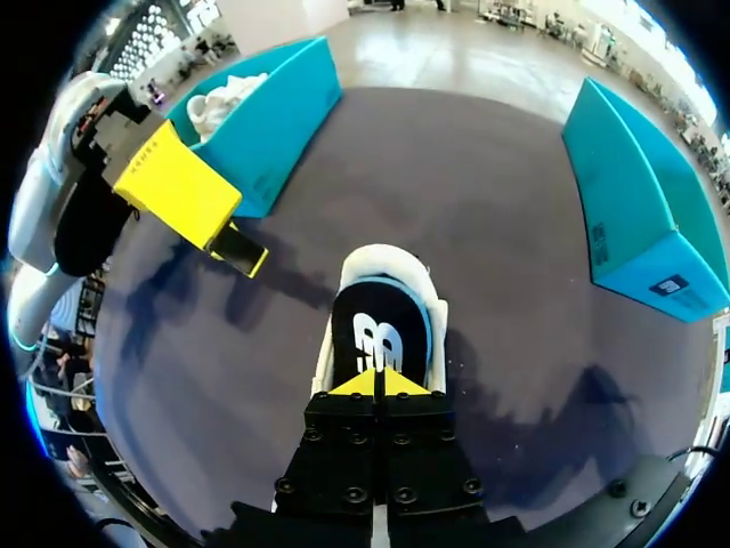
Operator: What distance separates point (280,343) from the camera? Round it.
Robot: 9 in or so.
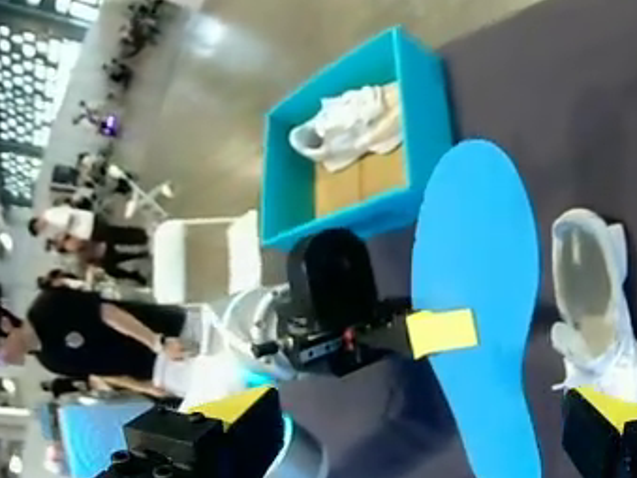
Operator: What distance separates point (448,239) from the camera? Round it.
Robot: 9 in or so.
